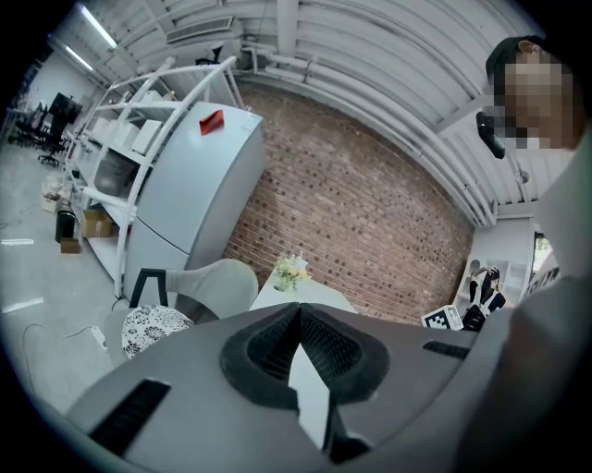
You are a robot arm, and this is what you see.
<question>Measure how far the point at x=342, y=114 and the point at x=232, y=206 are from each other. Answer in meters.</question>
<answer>1.602 meters</answer>
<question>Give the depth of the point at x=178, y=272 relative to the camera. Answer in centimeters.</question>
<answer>51.6 centimeters</answer>
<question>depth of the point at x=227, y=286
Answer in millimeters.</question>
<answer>565 millimeters</answer>
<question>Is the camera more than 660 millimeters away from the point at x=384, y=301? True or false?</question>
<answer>true</answer>
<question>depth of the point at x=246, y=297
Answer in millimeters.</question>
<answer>510 millimeters</answer>
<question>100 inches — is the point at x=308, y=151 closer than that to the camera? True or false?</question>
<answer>true</answer>
